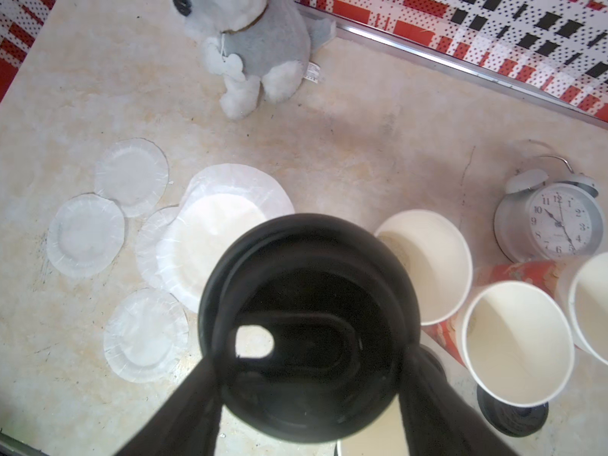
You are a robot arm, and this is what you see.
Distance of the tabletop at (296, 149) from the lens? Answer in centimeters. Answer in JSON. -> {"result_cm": 40.5}
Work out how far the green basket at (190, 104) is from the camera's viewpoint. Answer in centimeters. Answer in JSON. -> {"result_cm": null}
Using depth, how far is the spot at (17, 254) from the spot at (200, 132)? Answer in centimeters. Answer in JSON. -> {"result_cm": 32.4}
